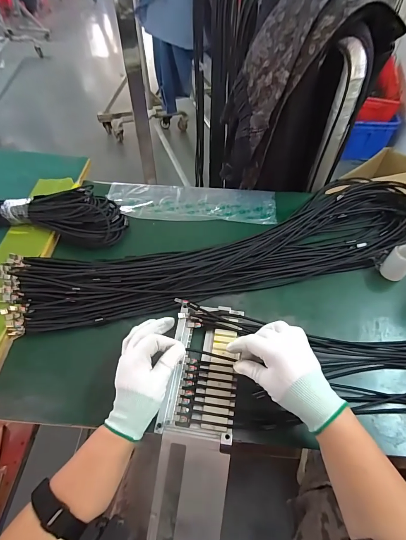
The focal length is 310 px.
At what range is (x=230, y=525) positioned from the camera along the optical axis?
817mm

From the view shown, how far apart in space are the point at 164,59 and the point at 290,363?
1.270m

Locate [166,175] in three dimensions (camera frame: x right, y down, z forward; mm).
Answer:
(-221, -553, 2001)

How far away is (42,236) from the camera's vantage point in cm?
57.3

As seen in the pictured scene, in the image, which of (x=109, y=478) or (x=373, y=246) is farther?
(x=373, y=246)

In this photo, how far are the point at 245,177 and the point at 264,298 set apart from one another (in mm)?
307

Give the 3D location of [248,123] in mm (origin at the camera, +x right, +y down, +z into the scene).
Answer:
(81, -249, 593)

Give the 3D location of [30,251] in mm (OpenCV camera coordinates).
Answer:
(-303, -26, 544)

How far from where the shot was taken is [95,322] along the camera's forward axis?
18.54 inches

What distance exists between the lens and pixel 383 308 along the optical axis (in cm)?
50.2

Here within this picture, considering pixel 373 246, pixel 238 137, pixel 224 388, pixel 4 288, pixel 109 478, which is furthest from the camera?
pixel 238 137

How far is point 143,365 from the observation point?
36.9 cm

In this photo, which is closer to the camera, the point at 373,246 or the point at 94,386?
the point at 94,386

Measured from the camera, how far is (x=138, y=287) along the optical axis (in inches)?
19.75

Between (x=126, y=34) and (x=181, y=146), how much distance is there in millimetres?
1611

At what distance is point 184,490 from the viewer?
33.5 centimetres

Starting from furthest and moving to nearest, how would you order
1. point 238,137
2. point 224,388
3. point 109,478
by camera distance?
point 238,137 > point 224,388 > point 109,478

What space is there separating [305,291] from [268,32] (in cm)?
41.8

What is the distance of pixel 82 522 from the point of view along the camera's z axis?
277mm

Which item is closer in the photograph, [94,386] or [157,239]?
[94,386]

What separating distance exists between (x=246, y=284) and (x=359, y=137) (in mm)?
1732

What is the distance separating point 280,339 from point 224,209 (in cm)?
33.8

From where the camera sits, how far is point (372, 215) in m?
0.603
